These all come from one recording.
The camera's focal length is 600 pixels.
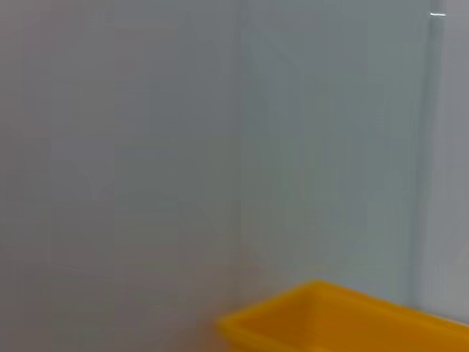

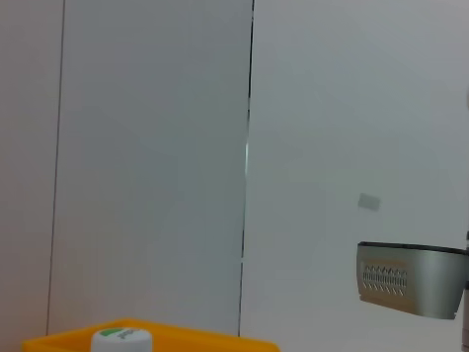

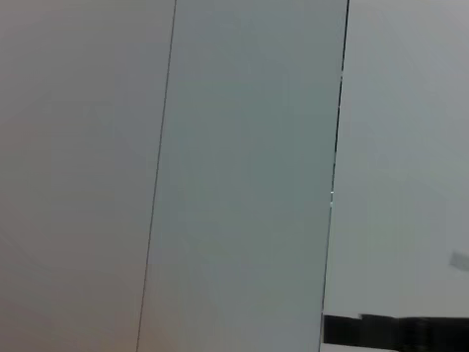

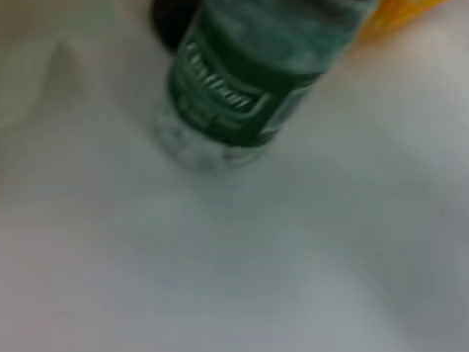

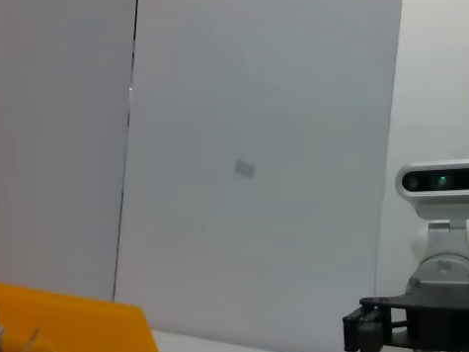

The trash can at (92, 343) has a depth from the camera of 0.59 meters.
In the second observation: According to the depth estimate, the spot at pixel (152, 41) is 0.74 meters from the camera.
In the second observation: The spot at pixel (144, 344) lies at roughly 0.31 meters from the camera.
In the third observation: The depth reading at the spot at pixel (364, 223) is 0.91 meters.
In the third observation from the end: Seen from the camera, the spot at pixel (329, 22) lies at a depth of 0.93 meters.
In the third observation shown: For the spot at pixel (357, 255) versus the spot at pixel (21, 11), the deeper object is the spot at pixel (357, 255).
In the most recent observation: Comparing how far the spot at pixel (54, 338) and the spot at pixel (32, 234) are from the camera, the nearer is the spot at pixel (54, 338).
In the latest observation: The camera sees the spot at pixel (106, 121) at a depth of 0.90 meters.
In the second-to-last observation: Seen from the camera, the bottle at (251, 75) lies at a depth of 0.23 meters.
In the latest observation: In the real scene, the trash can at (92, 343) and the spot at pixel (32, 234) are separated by 0.22 meters, point to point.
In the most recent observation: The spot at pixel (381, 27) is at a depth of 0.85 meters.
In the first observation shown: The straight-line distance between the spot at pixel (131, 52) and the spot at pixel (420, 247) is 0.57 meters.
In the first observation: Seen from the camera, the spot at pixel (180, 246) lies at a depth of 0.44 meters.
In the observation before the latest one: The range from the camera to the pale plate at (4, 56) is 0.27 meters.
